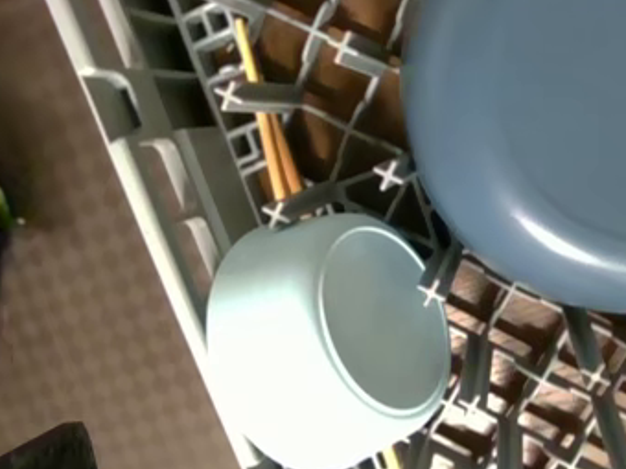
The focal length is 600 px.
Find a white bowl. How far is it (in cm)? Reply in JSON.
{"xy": [328, 337], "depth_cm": 22.2}
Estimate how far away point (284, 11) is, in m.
0.315
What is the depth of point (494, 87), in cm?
21.9
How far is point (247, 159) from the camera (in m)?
0.334
